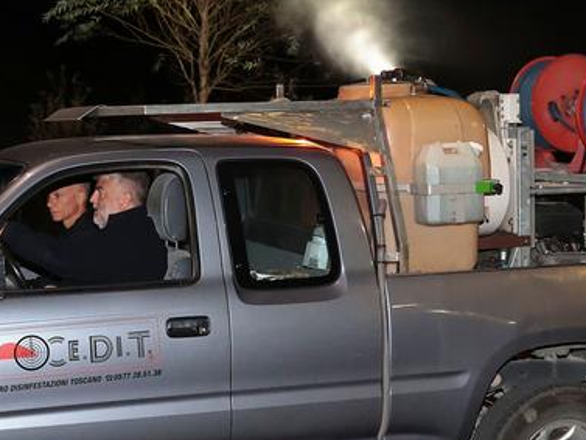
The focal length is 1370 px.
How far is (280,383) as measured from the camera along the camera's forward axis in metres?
6.01

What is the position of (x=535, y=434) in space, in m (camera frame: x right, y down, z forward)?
(1.13, 1.01, 6.49)

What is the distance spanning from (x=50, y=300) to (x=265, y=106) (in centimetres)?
174

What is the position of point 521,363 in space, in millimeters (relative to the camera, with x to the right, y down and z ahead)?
(1118, 706, 6831)

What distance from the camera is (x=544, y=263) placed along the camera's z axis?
763 centimetres

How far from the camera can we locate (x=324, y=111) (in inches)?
269

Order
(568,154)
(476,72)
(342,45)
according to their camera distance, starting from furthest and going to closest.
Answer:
(476,72)
(342,45)
(568,154)

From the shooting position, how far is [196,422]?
19.3 feet

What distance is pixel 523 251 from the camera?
742 cm

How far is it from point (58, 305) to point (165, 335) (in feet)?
1.57

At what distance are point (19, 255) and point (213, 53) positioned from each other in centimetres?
653

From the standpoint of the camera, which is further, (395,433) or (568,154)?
(568,154)

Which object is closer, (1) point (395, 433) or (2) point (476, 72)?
(1) point (395, 433)

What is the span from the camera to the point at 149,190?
658 centimetres

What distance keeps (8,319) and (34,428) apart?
471mm

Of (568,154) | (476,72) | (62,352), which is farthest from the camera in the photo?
(476,72)

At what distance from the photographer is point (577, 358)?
6900mm

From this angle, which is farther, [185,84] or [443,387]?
[185,84]

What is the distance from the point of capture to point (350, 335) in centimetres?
611

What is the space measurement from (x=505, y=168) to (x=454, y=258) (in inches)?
26.6

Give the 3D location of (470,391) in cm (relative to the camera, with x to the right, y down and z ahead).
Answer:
(82, 79, 640)

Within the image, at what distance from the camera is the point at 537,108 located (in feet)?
25.9

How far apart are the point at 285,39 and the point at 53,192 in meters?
6.39
